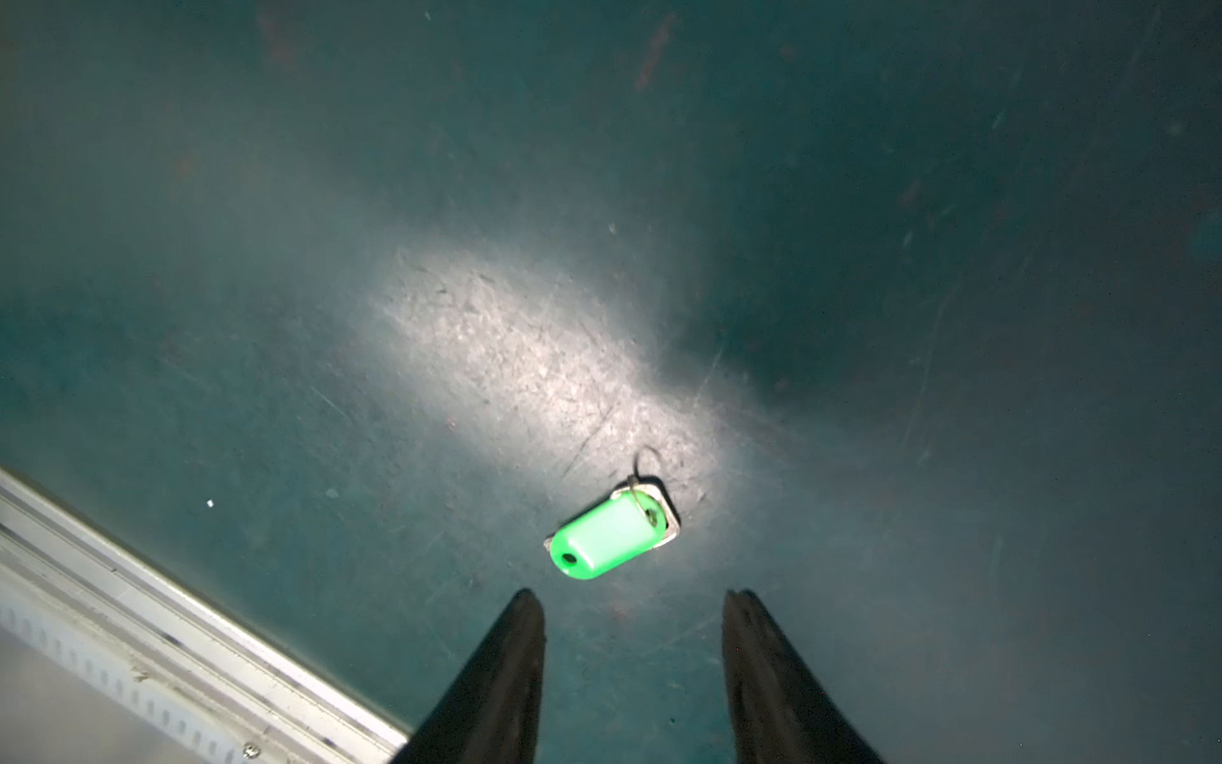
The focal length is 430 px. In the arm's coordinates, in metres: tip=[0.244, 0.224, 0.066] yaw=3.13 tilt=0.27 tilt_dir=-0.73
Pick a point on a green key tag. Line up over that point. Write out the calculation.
Green key tag: at (630, 523)
Spot straight below the gripper: (663, 480)
Gap right in the image ≈ -0.011 m
Gap up in the image ≈ -0.015 m
Image right, in the arm's axes = (cos(yaw), sin(yaw)) = (cos(3.13), sin(3.13)) = (-1.000, 0.012)
Image up, in the arm's axes = (-sin(yaw), cos(yaw)) = (-0.012, -1.000)
Move = gap right × image right + gap up × image up = -0.011 × (-1.000, 0.012) + (-0.015) × (-0.012, -1.000) = (0.011, 0.015) m
Target = tip + move = (0.244, 0.224) + (0.011, 0.015) = (0.255, 0.239) m
Length of the move = √(0.011² + 0.015²) = 0.019 m
Lined up before the move (within 0.02 m)? 0.019 < 0.02, so yes
